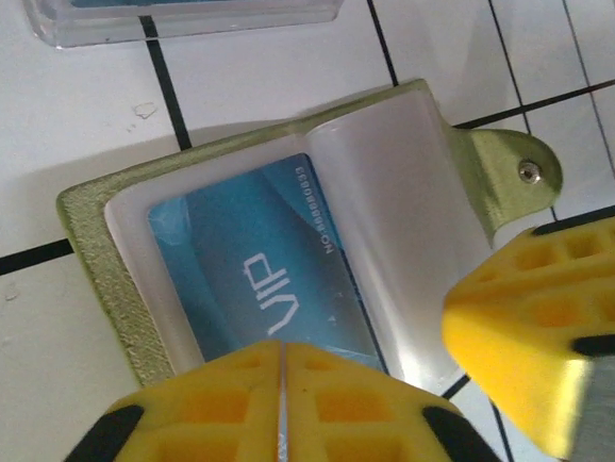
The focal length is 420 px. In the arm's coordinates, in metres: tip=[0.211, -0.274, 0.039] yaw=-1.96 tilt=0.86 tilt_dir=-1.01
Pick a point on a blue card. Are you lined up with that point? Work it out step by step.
Blue card: pixel (256, 270)
Where the gripper would land, going straight down: (221, 348)
Gap right in the picture ~ 0.002 m
Gap up in the picture ~ 0.021 m
Picture right, in the arm's axes = (cos(yaw), sin(yaw)) = (cos(-1.96), sin(-1.96)) = (-0.379, -0.925)
Picture up, in the arm's axes = (-sin(yaw), cos(yaw)) = (0.925, -0.379)
Move = gap right * picture right + gap up * picture up = 0.002 * (-0.379, -0.925) + 0.021 * (0.925, -0.379) = (0.019, -0.010) m
New position = tip + move = (0.211, -0.274) + (0.019, -0.010) = (0.230, -0.284) m
Length of the move = sqrt(0.019**2 + (-0.010)**2) = 0.021 m
Lined up (within 0.02 m)? 0.021 >= 0.02, so no
